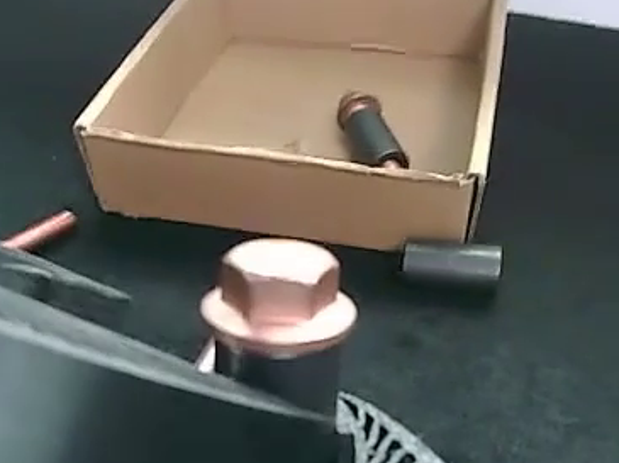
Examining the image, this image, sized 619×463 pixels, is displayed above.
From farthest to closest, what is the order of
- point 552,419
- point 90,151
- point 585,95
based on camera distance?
point 585,95 → point 90,151 → point 552,419

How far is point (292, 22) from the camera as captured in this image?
41.6cm

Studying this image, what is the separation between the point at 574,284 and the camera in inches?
11.10

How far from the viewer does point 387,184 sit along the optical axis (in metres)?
0.277

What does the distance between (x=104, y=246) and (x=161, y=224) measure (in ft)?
0.081

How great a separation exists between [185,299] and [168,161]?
5.2cm

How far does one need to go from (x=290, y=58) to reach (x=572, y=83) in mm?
145

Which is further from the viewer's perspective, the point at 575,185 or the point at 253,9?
the point at 253,9

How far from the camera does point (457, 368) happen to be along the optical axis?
25.3 cm

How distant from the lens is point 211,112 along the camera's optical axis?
14.99 inches

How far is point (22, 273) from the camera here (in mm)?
137

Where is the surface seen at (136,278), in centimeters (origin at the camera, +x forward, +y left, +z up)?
(29.2, 6.6, -1.8)

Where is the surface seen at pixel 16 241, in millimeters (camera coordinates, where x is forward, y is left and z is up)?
(299, 114, -4)

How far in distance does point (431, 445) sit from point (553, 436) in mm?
38

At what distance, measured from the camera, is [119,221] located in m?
0.318

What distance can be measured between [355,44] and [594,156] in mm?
141

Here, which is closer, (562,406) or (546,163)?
(562,406)

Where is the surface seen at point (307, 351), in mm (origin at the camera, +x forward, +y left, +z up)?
(109, 0, -17)

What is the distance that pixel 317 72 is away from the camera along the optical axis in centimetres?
40.5

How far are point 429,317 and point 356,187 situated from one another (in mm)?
54

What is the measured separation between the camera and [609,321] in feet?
0.875

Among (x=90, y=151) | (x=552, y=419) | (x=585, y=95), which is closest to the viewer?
(x=552, y=419)

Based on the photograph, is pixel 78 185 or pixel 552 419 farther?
pixel 78 185
